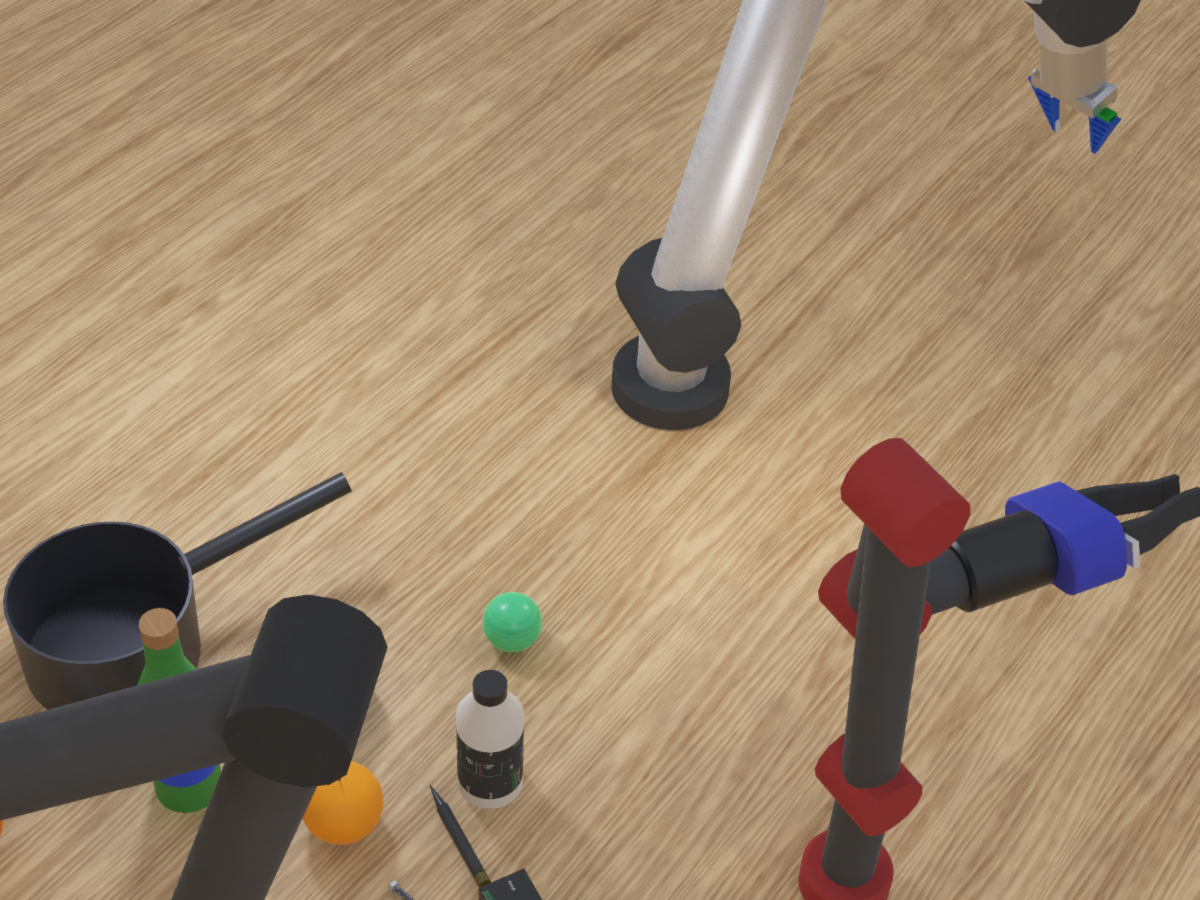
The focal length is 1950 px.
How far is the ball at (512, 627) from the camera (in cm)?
185.1
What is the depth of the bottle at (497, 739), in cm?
168.4
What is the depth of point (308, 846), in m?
1.719
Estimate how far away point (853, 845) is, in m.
1.626
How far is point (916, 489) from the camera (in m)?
1.299
